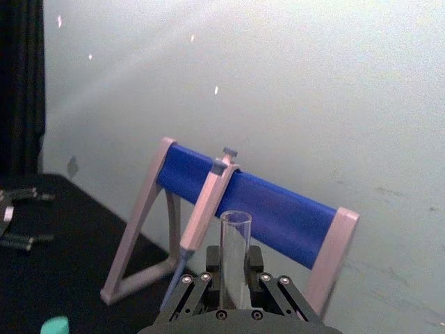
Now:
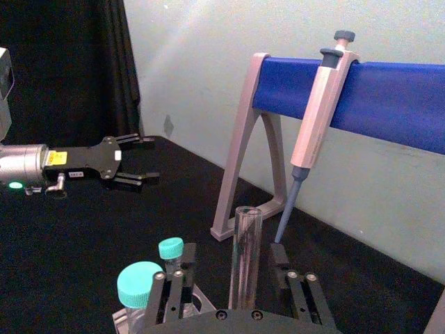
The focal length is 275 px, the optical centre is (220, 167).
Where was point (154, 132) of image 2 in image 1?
[55, 169]
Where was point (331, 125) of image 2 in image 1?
[215, 215]
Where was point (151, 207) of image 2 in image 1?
[36, 264]
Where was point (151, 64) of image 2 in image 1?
[63, 103]
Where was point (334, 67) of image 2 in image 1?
[220, 175]
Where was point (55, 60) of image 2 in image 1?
out of view
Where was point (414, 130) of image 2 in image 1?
[269, 233]
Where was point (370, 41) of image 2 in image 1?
[255, 145]
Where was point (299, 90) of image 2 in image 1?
[195, 180]
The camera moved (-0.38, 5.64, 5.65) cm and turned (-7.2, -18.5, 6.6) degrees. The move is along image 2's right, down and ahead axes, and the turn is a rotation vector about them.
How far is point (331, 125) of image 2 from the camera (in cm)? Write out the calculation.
Same point in image 1: (215, 215)
Lens distortion: small
Corrected for the turn = (215, 215) rotated by (7.2, 18.5, -6.6) degrees = (310, 176)
Disparity in y = 176 - 125 = 51 px
Pixels from centre = 176 - 167 = 9 px
Depth = (focal length * move down - pixels from centre * move ahead) / disparity = (275 * 5.64 - 9 * 5.65) / 51 = (1551 - 50.85) / 51 = 1500.15 / 51 = 29.4 cm
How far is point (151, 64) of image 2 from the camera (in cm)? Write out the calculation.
Same point in image 1: (63, 103)
Lens distortion: small
Corrected for the turn = (63, 103) rotated by (7.2, 18.5, -6.6) degrees = (155, 88)
Disparity in y = 88 - 64 = 24 px
Pixels from centre = 88 - 167 = -79 px
Depth = (focal length * move down - pixels from centre * move ahead) / disparity = (275 * 5.64 - (-79) * 5.65) / 24 = (1551 - (-446.35)) / 24 = 1997.35 / 24 = 83.2 cm
